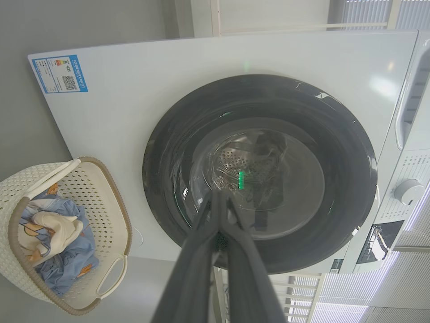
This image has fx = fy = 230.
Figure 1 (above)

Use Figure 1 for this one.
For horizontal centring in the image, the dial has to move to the left.
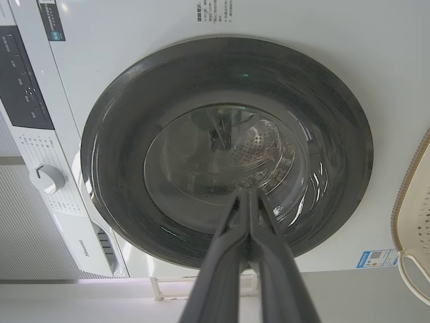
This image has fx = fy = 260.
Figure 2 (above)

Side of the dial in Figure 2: left.
